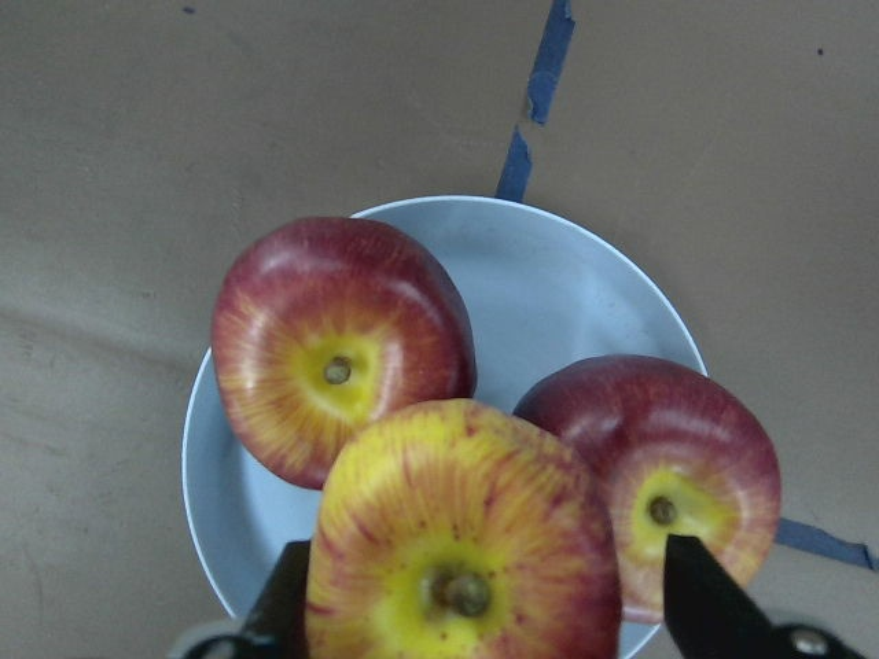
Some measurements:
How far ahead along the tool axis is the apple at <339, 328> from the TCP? 0.7 cm
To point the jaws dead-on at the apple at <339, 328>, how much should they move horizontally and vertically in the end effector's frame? left 3.8 cm, up 5.9 cm
